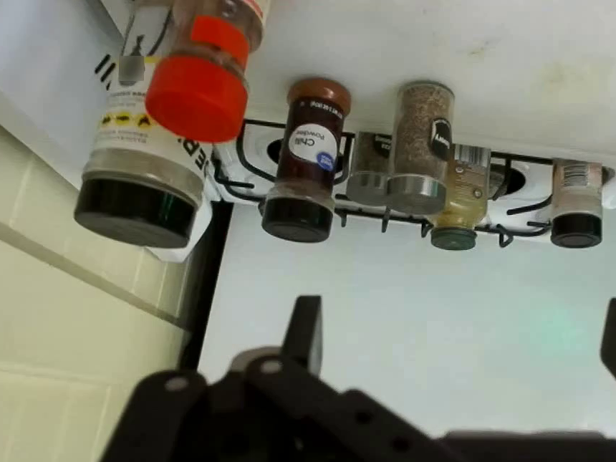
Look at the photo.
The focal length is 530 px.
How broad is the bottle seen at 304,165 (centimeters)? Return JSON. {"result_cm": 4}
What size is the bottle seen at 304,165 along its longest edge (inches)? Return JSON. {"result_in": 5}
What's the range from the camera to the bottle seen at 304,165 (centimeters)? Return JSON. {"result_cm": 37}
